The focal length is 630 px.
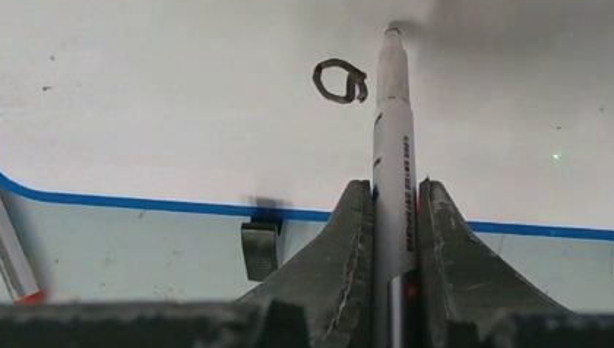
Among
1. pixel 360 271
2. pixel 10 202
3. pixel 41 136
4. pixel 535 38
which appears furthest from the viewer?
pixel 10 202

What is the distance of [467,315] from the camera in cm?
7.3

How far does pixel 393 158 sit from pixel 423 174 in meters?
0.08

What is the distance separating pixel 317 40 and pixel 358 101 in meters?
0.03

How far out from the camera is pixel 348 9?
175mm

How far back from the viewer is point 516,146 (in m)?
0.20

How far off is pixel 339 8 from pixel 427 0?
2.5 cm

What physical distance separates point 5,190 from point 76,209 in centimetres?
3.2

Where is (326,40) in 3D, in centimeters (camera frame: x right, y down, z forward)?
(0.6, -4.0, 18.5)

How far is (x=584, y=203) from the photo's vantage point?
0.721ft

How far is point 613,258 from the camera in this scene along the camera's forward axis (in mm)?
253

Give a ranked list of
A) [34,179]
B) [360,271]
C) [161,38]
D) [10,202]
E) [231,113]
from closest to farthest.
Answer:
[360,271]
[161,38]
[231,113]
[34,179]
[10,202]

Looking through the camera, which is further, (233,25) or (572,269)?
(572,269)

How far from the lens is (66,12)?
0.19 m

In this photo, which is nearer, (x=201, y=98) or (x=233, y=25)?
(x=233, y=25)

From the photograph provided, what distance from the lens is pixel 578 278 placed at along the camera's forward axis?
256 mm

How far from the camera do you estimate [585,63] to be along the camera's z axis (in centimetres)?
17.3

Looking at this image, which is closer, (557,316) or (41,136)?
(557,316)

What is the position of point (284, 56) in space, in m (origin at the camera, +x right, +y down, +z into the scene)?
(-0.006, -0.036, 0.193)

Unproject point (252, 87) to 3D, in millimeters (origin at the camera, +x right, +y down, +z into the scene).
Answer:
(-17, -28, 205)

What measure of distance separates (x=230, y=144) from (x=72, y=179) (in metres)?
0.07

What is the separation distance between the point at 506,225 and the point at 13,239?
20.5 centimetres

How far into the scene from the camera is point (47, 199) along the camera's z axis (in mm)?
271
